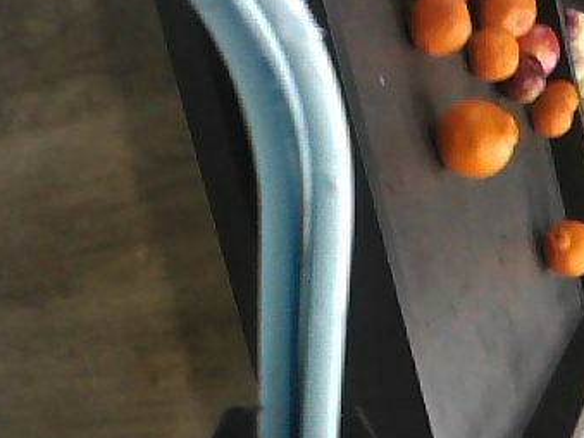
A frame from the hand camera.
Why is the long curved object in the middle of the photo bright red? The long curved object in the middle is light blue, not red.
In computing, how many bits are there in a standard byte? Eight bits.
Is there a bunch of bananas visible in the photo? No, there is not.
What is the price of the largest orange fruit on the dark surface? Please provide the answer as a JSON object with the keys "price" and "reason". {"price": null, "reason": "The price cannot be determined from the photo."}
How far is the spot at [104, 318] away from the point seen at [317, 219]? Measure in cm. Leave out the unit. 81
